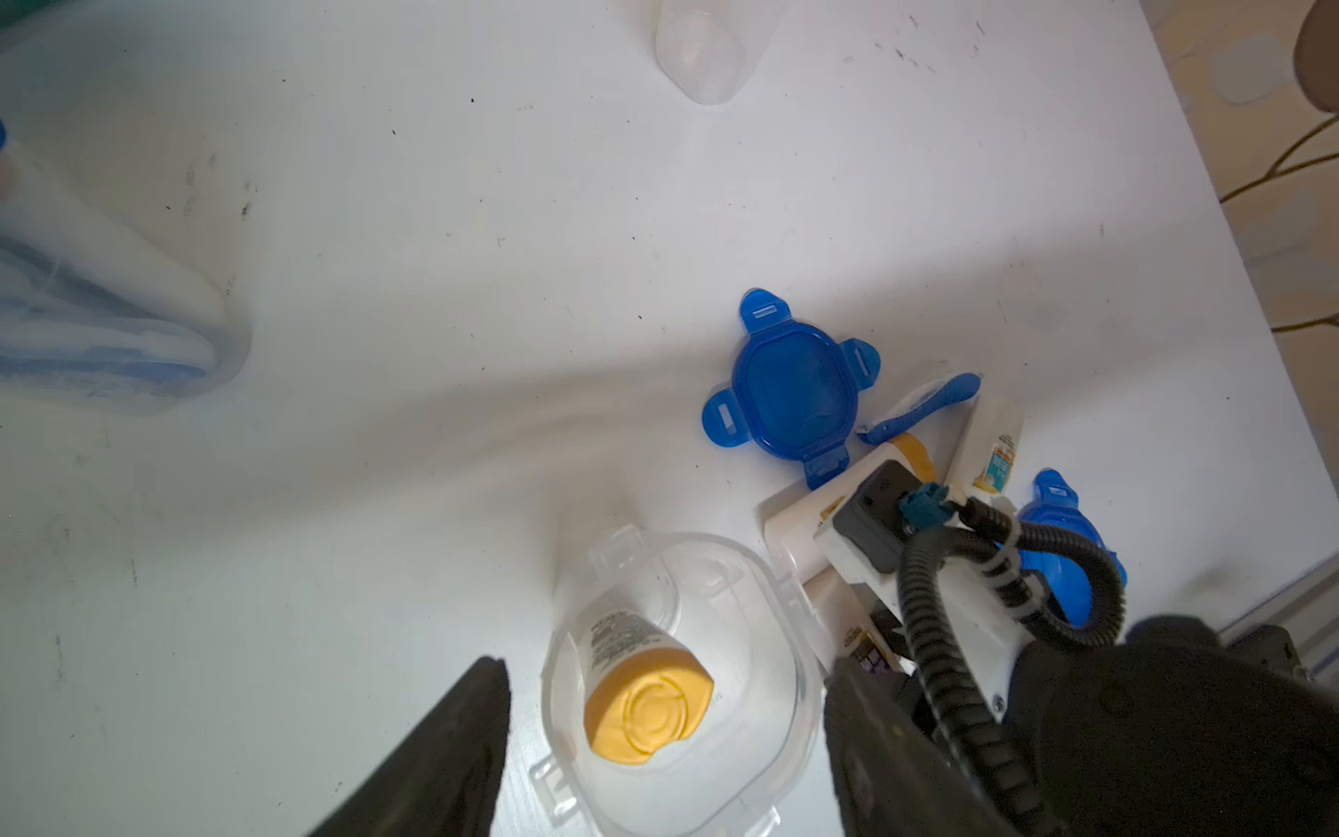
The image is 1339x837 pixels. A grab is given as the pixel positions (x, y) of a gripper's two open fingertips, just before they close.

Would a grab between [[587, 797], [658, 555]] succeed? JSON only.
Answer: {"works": true}

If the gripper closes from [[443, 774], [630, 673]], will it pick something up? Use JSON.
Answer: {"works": false, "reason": "finger_hits_object"}

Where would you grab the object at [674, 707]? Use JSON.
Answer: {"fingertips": [[557, 732], [716, 644]]}

